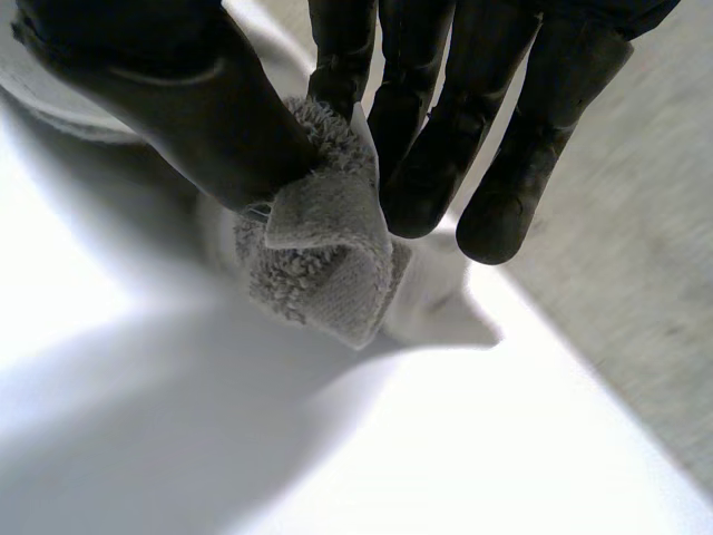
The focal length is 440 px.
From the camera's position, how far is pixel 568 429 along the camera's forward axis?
0.432 metres

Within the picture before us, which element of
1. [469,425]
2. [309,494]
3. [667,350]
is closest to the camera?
[309,494]

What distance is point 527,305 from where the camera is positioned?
0.578m

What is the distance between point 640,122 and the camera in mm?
514

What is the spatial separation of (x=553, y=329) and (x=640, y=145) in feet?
0.813

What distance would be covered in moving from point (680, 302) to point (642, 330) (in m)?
0.052

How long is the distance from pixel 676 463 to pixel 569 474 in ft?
0.830

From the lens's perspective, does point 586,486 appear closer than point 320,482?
No

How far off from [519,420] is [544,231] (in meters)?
0.282

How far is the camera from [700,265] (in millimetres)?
498

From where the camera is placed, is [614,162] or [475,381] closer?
[475,381]

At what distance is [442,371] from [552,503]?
133mm

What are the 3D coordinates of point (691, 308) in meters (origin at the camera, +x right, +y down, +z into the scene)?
(0.395, 0.052, 0.507)

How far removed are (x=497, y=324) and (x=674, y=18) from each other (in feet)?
1.300

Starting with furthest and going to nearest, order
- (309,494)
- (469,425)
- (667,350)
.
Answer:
(667,350), (469,425), (309,494)

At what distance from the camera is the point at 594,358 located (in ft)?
1.855

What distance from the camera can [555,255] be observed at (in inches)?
22.73

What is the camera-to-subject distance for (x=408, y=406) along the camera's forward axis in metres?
0.325

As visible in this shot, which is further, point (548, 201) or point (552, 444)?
point (548, 201)

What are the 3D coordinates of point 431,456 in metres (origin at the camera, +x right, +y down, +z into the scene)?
(0.056, 0.136, 0.310)

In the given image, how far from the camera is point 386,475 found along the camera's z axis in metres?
0.278

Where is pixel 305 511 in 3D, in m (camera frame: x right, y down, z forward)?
(-0.025, 0.134, 0.236)

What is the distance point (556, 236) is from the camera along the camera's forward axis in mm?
574
